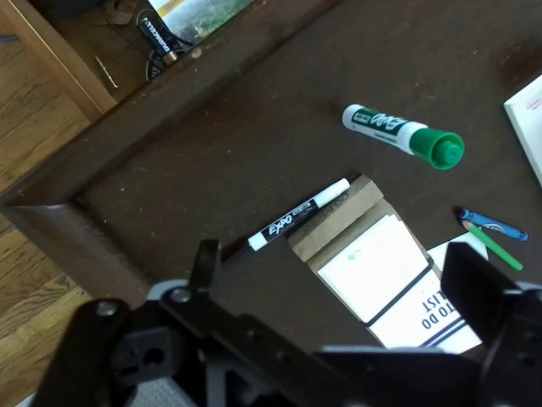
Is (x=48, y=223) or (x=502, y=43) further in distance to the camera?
(x=502, y=43)

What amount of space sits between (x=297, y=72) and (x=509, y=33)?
164 millimetres

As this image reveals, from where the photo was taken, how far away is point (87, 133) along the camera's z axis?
25.0 cm

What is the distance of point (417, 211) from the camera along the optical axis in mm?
354

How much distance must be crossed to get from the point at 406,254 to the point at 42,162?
0.274 m

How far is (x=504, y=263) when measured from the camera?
389 millimetres

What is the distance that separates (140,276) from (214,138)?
120 mm

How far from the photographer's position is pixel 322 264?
1.081ft

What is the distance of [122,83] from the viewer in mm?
368

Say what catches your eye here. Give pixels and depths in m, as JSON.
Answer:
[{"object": "notepad", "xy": [376, 271], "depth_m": 0.338}, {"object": "green pencil", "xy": [494, 246], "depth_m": 0.376}, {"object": "green marker", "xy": [384, 129], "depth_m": 0.251}, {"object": "blue crayon", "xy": [494, 224], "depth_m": 0.367}, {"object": "black marker", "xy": [299, 215], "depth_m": 0.323}]

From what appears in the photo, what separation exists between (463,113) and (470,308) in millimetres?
232

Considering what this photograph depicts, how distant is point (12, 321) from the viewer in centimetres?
102.3

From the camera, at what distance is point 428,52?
30.9 centimetres

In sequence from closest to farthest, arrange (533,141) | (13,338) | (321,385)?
(321,385) → (533,141) → (13,338)

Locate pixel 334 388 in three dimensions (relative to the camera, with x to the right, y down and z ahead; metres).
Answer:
(0.011, 0.033, 0.074)

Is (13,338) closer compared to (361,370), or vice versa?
(361,370)

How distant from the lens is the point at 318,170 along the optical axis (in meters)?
0.323

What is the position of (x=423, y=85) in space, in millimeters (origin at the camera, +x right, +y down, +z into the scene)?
(114, -88, 317)
